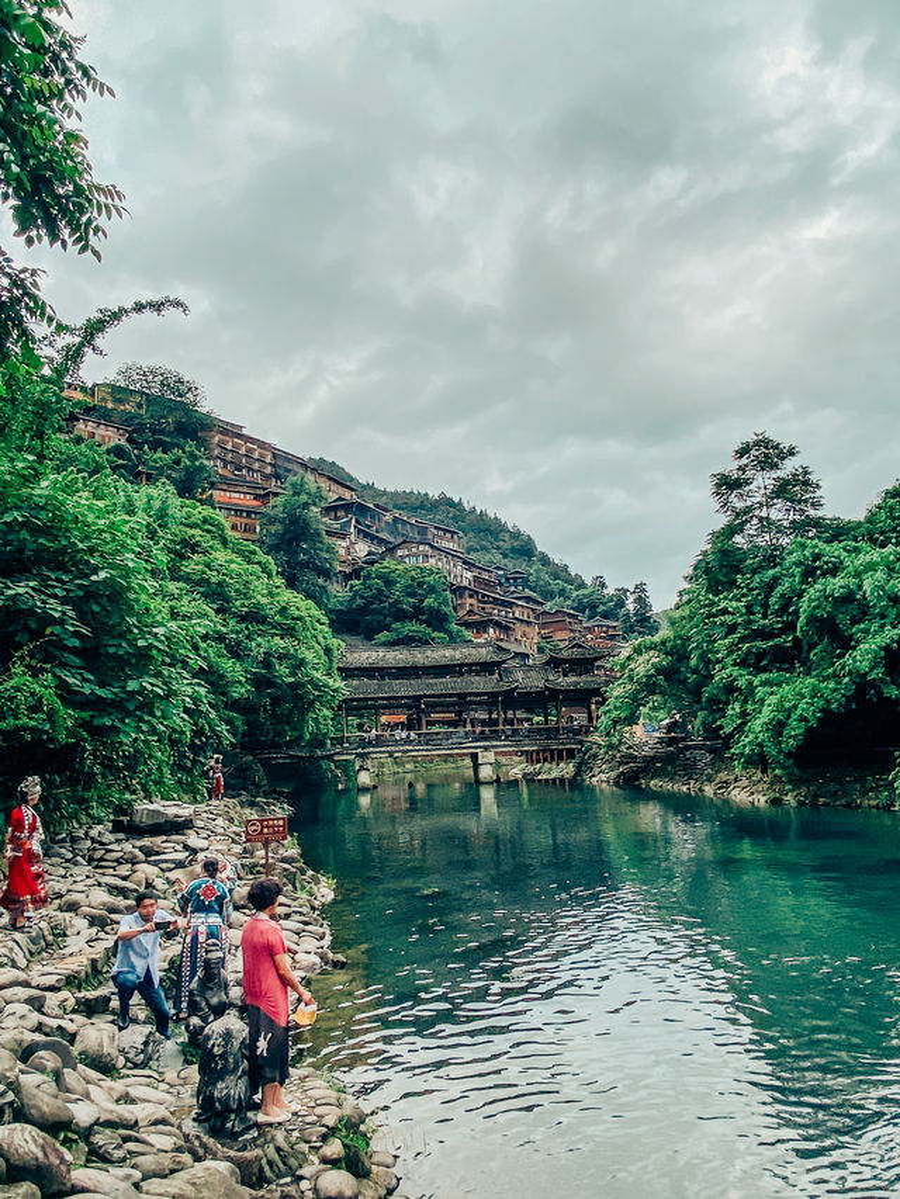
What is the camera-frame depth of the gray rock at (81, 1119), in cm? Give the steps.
Opposite edges: (76, 1100), (85, 1134)
Actual span parallel to the image plane ~ 27.2 cm
Span in pixels = sqrt((85 - 76)**2 + (1134 - 1100)**2) = 35 px
Focal length ~ 730 px
Depth = focal length * actual span / span in pixels = 730 * 27.2 / 35 = 567.3 cm
